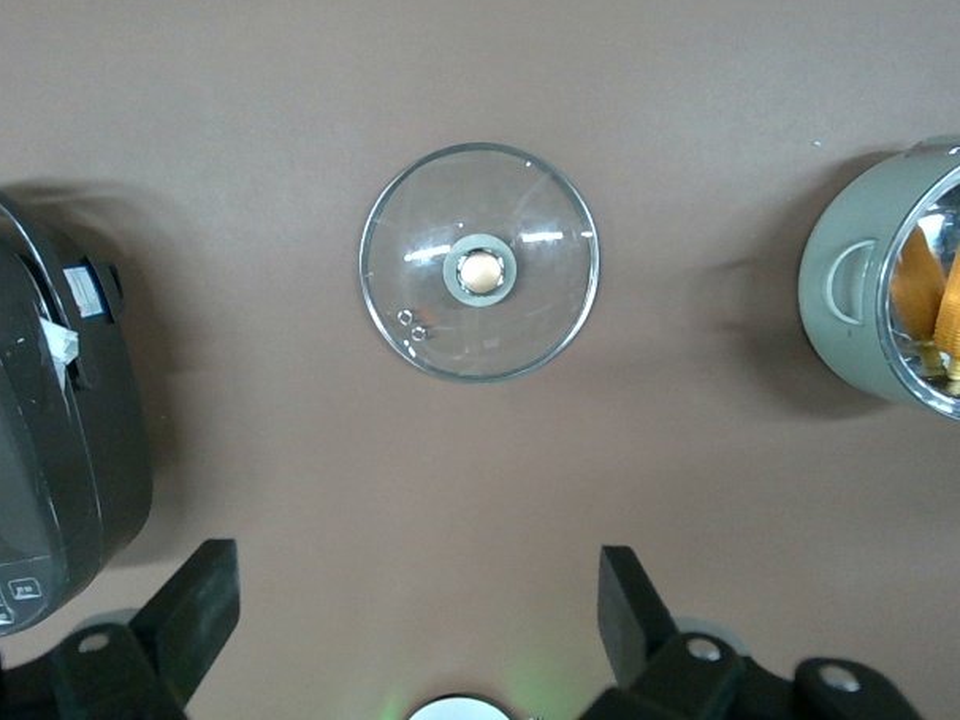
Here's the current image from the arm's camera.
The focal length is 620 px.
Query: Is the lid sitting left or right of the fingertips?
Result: right
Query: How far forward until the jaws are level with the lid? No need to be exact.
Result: 43 centimetres
